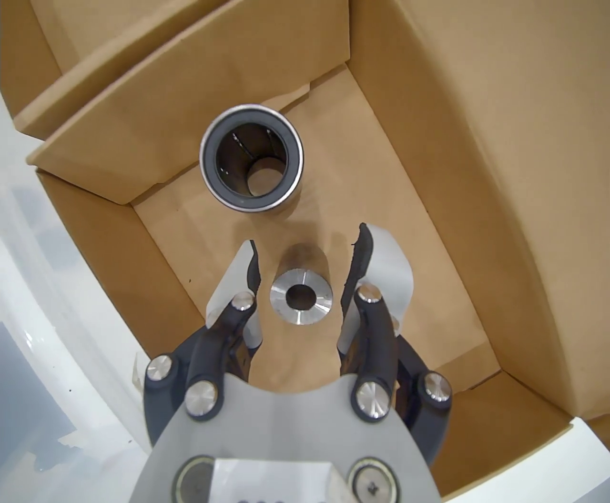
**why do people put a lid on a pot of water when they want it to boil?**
the lid traps heat and steam, so the water boils faster.

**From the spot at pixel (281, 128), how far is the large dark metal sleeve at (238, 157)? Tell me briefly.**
~45 mm

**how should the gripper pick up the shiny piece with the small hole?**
close the fingers evenly on its outer sides, then lift it straight up so it doesn't tip.

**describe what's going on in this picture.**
a two-fingered gripper is reaching down into an open cardboard box. inside are two hollow metal cylinders, a wider one with a dark inner ring and a narrower shiny one between the fingers. the box sits on a pale, glossy surface.

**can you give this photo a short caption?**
gripper reaching into a cardboard box

